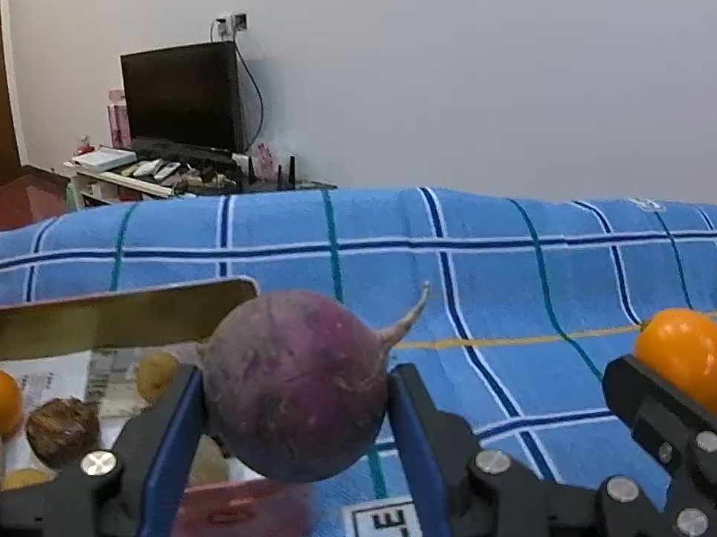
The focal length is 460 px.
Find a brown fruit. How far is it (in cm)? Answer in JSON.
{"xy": [62, 426], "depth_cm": 19.1}
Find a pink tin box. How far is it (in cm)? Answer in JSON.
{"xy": [234, 517], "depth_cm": 14.7}
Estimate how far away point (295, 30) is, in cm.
150.1
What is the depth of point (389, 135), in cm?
143.9
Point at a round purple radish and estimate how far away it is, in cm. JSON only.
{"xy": [297, 383], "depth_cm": 9.9}
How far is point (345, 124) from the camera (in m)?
1.532
